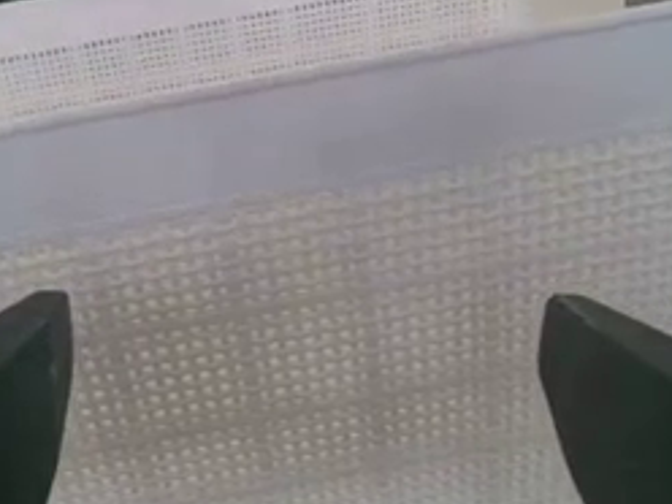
Q: Point 315,250 and point 581,421: distance? Give it in centimetres. No need to be exact.
A: 4 centimetres
Q: I want to know how far point 564,60 is from point 107,245. Give it in centimetres. No need to be exact.
A: 7 centimetres
Q: depth check: point 359,90 beyond point 535,331? Return a boolean.
A: False
Q: Distance, point 359,90 to point 253,424? Give it in centimetres. No need to be exact.
A: 5 centimetres
Q: Find the distance between point 581,421 and the camera. Give it in centimetres. No need to be exact.
A: 10 centimetres
Q: How far from the camera would you say point 253,424 is? Give it in centimetres. No need to be exact.
A: 13 centimetres
Q: What distance separates point 564,60 from the camera? Give it in centimetres. No need to be exact.
A: 12 centimetres
